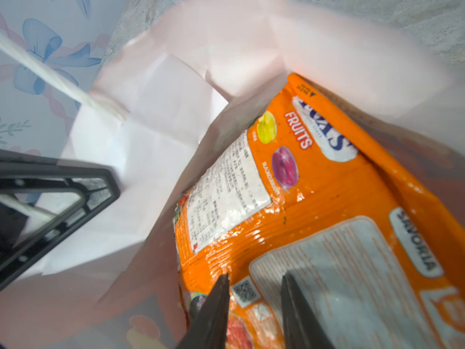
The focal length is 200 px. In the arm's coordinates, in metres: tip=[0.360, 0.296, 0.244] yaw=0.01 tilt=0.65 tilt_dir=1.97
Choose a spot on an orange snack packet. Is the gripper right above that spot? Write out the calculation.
Orange snack packet: pixel (305, 202)
Going straight down, the gripper lands at: (252, 286)
Gap right in the picture ≈ 0.026 m
Gap up in the picture ≈ 0.038 m
Picture right, in the arm's axes = (cos(yaw), sin(yaw)) = (cos(0.01), sin(0.01)) = (1.000, 0.010)
Picture up, in the arm's axes = (-sin(yaw), cos(yaw)) = (-0.010, 1.000)
Move = gap right * picture right + gap up * picture up = 0.026 * (1.000, 0.010) + 0.038 * (-0.010, 1.000) = (0.026, 0.038) m
Goal = tip + move = (0.360, 0.296) + (0.026, 0.038) = (0.386, 0.334) m
Distance to move = sqrt(0.026^2 + 0.038^2) = 0.046 m
Lined up (within 0.02 m)? 0.046 >= 0.02, so no
